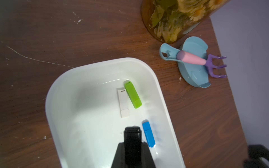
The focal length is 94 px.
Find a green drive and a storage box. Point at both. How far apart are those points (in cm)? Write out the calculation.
Green drive: pixel (132, 94), depth ≈ 20.7 cm
Storage box: pixel (90, 113), depth ≈ 18.0 cm
Offset across the image ≈ 8.6 cm
Depth offset = 20.7 − 18.0 = 2.7 cm
Distance = √(offset across the image² + depth offset²) = √(8.6² + 2.7²) = 9.0 cm
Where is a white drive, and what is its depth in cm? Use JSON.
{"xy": [123, 103], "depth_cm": 20.0}
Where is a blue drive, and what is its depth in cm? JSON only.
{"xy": [148, 134], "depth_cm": 21.3}
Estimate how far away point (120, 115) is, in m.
0.201
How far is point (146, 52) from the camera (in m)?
0.245
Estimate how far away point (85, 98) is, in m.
0.179
